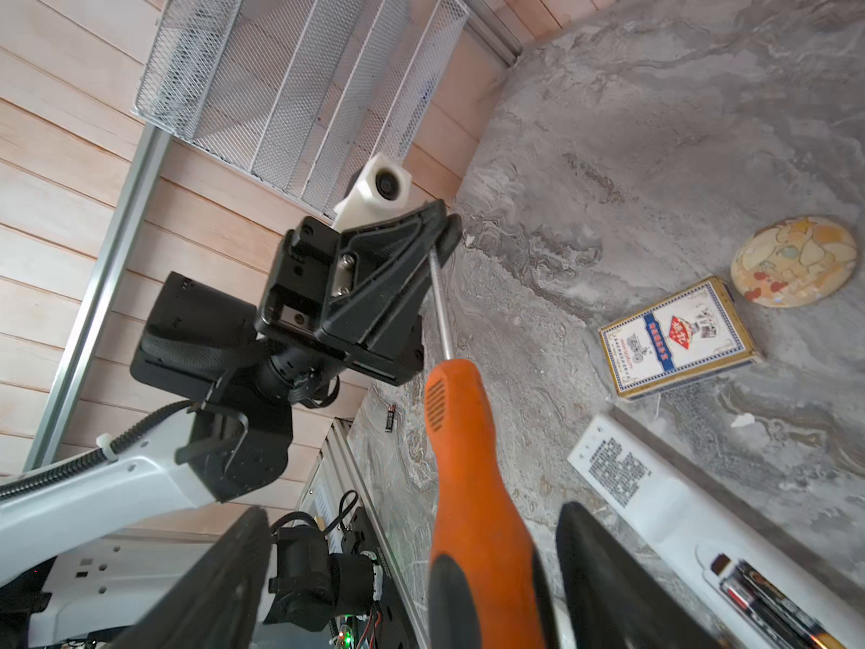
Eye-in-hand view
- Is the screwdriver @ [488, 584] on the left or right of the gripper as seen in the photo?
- Right.
